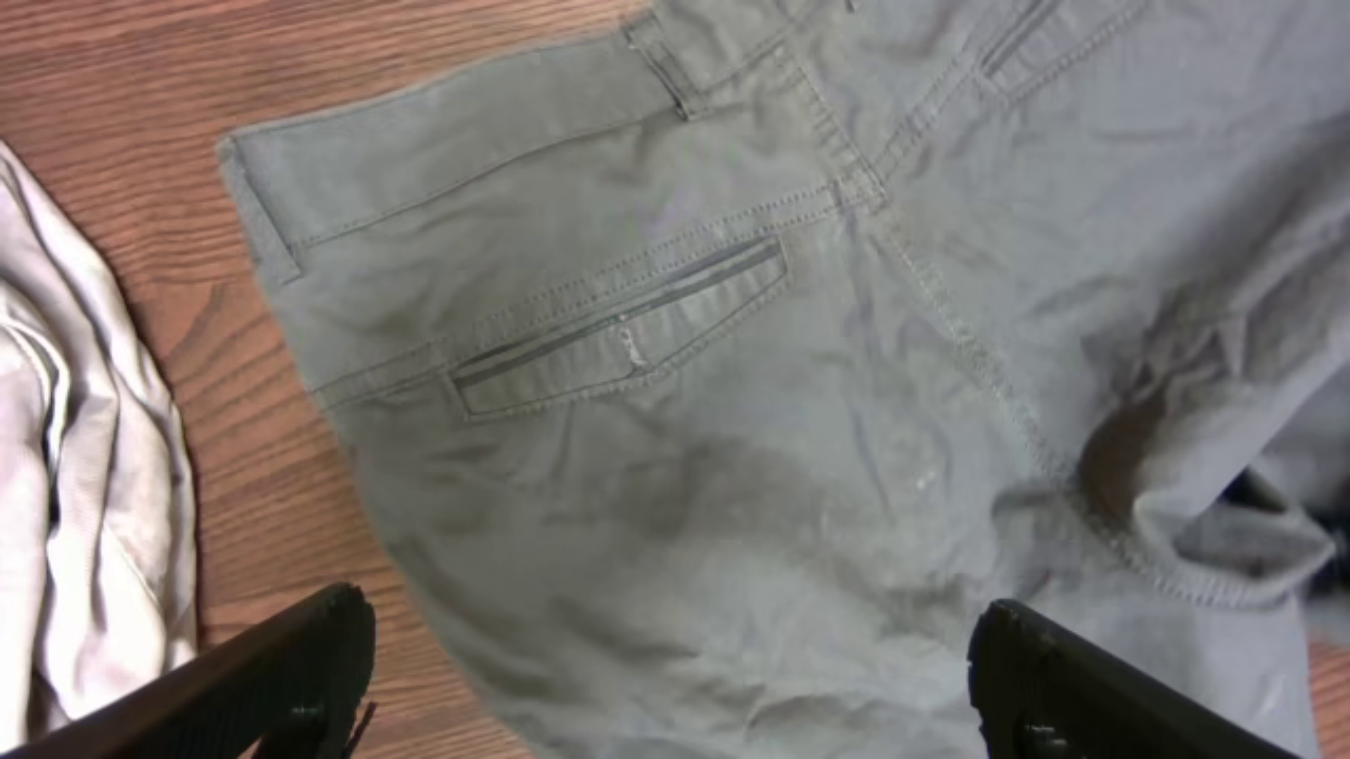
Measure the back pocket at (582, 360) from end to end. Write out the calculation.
True span ≈ 14.0 cm
Opposite edges: (467, 410), (787, 273)
Span in pixels = sqrt((787 - 467)^2 + (410 - 273)^2) = 348 px
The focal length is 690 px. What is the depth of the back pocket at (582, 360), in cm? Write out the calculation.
Distance = focal length * true span / span in pixels = 690 * 14.0 / 348 = 27.8 cm
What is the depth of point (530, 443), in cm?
27.7
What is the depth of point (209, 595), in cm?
27.2
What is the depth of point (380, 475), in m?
0.27
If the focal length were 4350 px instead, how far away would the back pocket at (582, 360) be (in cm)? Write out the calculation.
Distance = focal length * true span / span in pixels = 4350 * 14.0 / 348 = 175.0 cm
